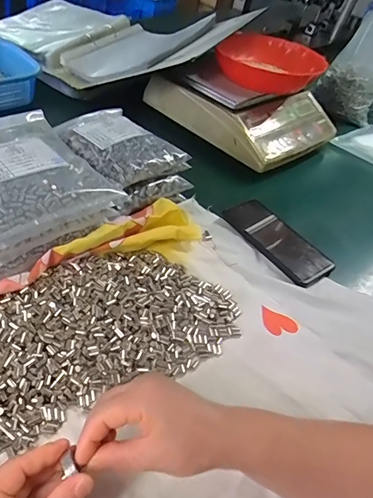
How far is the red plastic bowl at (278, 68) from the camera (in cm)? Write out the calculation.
Edge pixels: (215, 49), (323, 72)
Real span parallel to the image plane ≈ 22.1 cm
Span in pixels = √((323 − 215)² + (72 − 49)²) = 110 px
Focal length ≈ 400 px
Distance = focal length × real span / span in pixels = 400 × 22.1 / 110 = 80.4 cm
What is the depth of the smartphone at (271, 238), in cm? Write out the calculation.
Edge pixels: (236, 205), (320, 279)
Real span parallel to the image plane ≈ 16.4 cm
Span in pixels = √((320 − 236)² + (279 − 205)²) = 112 px
Distance = focal length × real span / span in pixels = 400 × 16.4 / 112 = 58.6 cm
